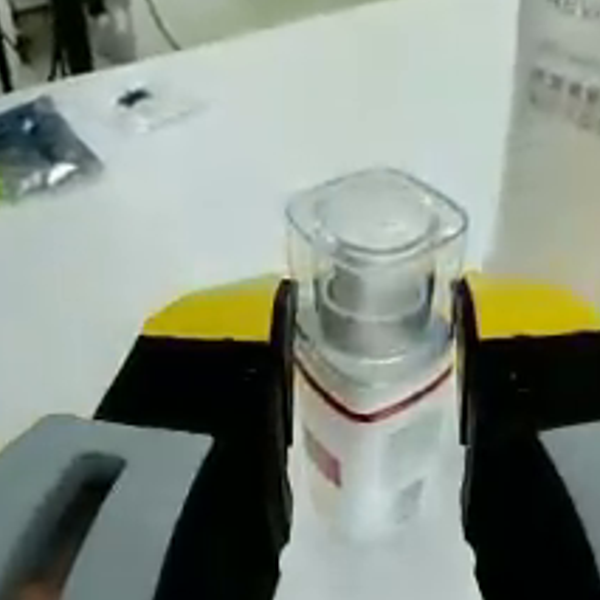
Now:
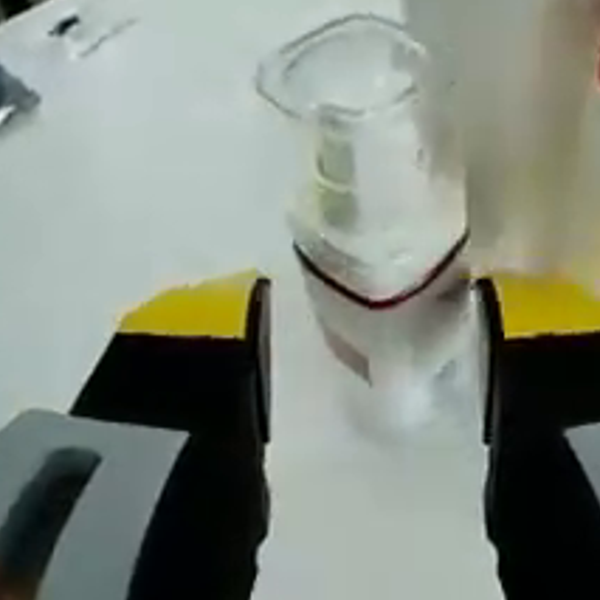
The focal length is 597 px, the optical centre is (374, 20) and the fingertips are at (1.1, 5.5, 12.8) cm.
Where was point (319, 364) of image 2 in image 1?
[299, 463]
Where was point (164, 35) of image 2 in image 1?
[229, 128]
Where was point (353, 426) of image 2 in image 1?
[328, 525]
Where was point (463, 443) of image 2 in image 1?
[431, 554]
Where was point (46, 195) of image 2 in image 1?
[96, 260]
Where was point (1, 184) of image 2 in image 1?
[47, 234]
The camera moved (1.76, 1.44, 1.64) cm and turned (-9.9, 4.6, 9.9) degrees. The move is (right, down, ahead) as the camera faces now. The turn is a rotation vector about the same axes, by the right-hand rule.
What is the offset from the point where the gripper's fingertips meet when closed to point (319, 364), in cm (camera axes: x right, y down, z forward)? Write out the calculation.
Same point in image 1: (299, 463)
Lens distortion: too large to triangulate
Estimated depth ≈ 16.4 cm
Right of the camera ≈ -1.7 cm
Down from the camera ≈ 10.8 cm
From the fingertips = (right, down, depth) - fingertips = (-1.7, 10.8, 16.4) - (1.1, 5.5, 12.8) = (-2.8, 5.3, 3.6) cm
Between the fingers? no
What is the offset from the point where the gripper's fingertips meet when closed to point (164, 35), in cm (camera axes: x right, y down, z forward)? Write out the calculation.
Same point in image 1: (229, 128)
Lens distortion: too large to triangulate
Estimated depth ≈ 35.3 cm
Right of the camera ≈ -13.0 cm
Down from the camera ≈ 0.9 cm
From the fingertips = (right, down, depth) - fingertips = (-13.0, 0.9, 35.3) - (1.1, 5.5, 12.8) = (-14.1, -4.6, 22.5) cm
Between the fingers? no
